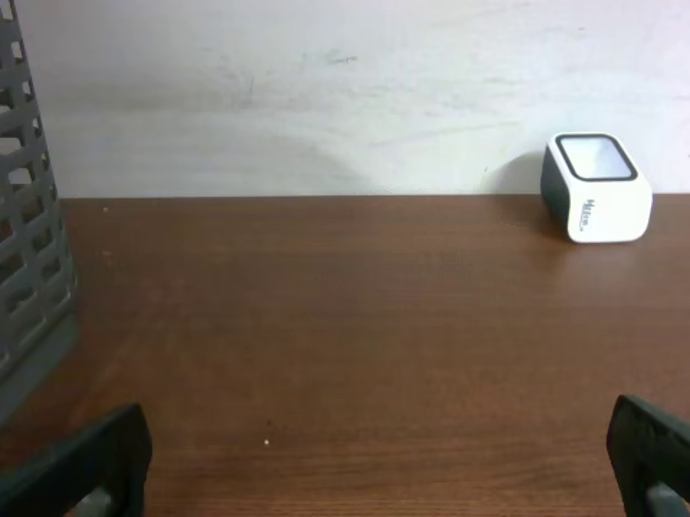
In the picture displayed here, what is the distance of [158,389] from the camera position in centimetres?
34.0

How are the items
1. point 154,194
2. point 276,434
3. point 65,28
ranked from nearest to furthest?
point 276,434
point 65,28
point 154,194

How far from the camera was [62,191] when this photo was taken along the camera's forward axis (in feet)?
2.19

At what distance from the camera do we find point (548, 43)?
20.60 inches

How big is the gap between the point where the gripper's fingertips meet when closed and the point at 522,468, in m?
0.22

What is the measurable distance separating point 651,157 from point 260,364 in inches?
21.92

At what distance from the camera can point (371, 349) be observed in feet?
1.19

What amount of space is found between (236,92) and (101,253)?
0.24 meters

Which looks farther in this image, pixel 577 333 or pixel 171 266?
pixel 171 266

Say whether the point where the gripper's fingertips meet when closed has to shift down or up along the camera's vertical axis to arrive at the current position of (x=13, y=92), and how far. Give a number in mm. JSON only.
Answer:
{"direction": "up", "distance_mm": 128}

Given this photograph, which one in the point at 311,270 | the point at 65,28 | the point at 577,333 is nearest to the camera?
the point at 577,333

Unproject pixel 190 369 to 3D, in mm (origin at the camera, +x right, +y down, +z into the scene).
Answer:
(-114, 83, 356)

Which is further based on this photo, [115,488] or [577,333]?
[577,333]

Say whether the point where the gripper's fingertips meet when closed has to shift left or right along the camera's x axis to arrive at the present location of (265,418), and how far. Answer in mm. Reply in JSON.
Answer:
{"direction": "left", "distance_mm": 59}

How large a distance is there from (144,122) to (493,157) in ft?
1.47

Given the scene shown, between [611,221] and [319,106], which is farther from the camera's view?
[319,106]

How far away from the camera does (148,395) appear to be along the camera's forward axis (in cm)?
33.5

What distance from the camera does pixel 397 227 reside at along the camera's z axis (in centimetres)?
54.5

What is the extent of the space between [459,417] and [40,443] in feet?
0.87

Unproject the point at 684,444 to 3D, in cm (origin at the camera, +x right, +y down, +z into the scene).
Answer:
(5.5, 3.0, 7.1)

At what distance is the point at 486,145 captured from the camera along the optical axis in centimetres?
58.8

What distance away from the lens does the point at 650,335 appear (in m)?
0.36

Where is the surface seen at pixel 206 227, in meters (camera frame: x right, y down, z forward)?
(-0.162, -0.036, 0.565)

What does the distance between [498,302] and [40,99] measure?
59.7 cm

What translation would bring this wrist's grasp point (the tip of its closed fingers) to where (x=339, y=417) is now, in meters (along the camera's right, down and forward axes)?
(-0.010, 0.071, 0.214)

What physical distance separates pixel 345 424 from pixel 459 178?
40.6cm

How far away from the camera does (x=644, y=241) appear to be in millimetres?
490
